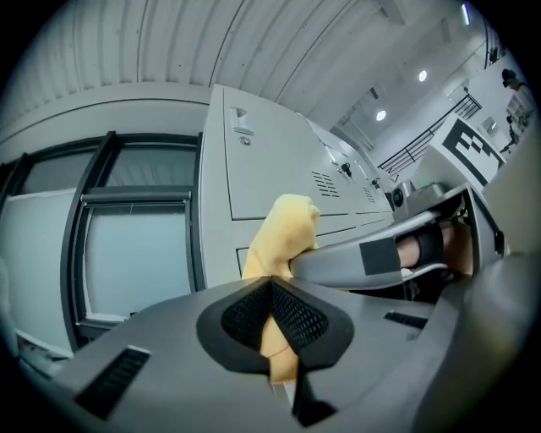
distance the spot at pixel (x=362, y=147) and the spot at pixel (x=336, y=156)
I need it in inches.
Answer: about 273.7in
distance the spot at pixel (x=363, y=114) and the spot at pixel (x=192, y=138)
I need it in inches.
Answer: about 243.4in
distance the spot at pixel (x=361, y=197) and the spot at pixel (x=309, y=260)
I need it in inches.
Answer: about 14.9in
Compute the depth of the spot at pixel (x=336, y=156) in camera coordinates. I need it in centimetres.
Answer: about 39.2cm
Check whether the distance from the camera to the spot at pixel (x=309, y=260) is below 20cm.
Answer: yes
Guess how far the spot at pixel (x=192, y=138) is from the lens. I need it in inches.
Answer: about 42.0in
